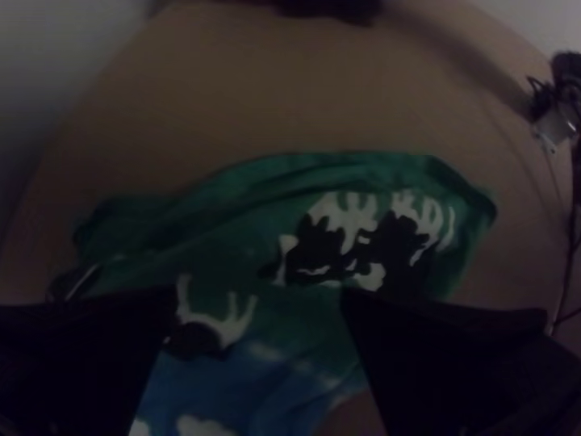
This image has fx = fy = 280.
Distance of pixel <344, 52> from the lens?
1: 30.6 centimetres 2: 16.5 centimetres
1
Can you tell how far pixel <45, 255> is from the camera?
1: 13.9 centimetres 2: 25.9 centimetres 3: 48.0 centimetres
2
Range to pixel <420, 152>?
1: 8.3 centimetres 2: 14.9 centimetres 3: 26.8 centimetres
3
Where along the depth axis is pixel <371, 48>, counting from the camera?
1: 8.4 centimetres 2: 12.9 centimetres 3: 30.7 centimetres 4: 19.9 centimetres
3
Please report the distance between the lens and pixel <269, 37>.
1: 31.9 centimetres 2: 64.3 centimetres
1
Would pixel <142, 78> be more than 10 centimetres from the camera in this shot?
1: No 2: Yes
2
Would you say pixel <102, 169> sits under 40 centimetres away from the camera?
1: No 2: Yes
2
